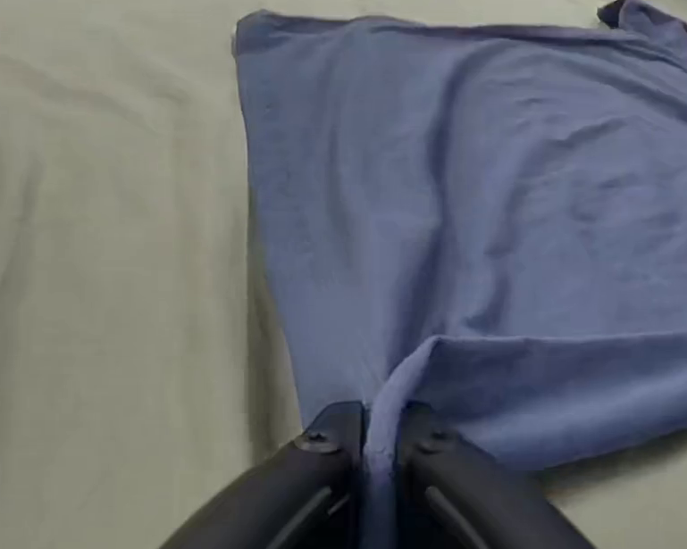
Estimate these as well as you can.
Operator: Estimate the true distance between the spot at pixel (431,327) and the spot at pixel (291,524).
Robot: ~14.2 centimeters
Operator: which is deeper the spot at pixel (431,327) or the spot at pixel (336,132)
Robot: the spot at pixel (336,132)
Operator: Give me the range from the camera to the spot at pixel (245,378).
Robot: ~19.2 centimeters
